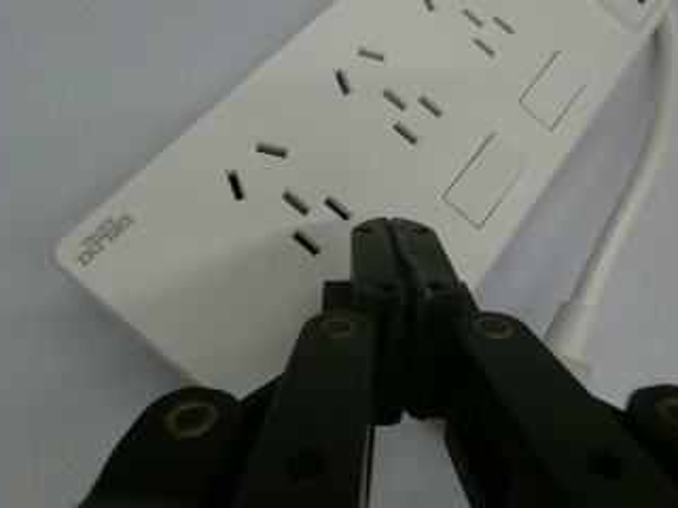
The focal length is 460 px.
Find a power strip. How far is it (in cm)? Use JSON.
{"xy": [412, 115], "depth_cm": 13.6}
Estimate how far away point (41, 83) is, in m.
0.139
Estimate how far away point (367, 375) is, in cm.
6.4
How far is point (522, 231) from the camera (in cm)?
16.6
